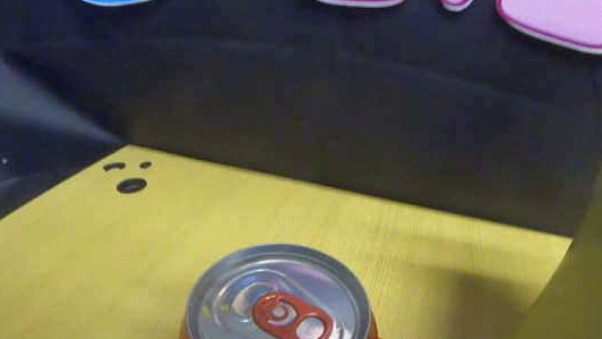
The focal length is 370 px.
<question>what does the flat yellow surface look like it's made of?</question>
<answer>wood, or a wood-look finish</answer>
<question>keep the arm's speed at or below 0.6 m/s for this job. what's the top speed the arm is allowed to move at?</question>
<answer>the arm can go at most 0.6 m/s.</answer>
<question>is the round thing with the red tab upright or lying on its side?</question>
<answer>upright</answer>
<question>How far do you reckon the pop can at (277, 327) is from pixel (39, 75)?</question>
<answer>Straight line: 78.9 cm.</answer>
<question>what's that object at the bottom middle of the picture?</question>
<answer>a drink can</answer>
